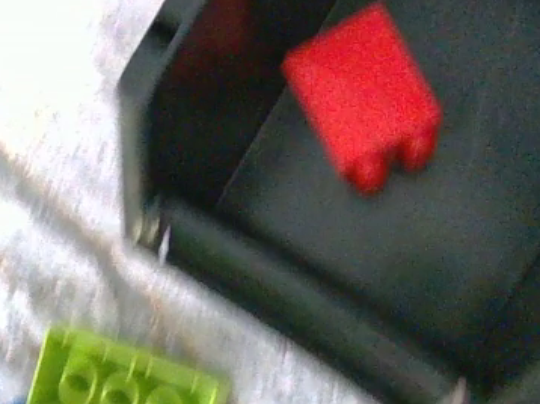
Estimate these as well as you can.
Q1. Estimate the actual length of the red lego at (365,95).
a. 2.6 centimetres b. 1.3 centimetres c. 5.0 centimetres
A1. c. 5.0 centimetres

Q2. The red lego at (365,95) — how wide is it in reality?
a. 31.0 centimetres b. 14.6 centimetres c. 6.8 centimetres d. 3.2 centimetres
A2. d. 3.2 centimetres

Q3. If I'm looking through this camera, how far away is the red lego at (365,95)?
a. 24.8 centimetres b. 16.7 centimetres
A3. b. 16.7 centimetres

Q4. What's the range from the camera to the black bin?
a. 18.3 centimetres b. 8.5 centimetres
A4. a. 18.3 centimetres

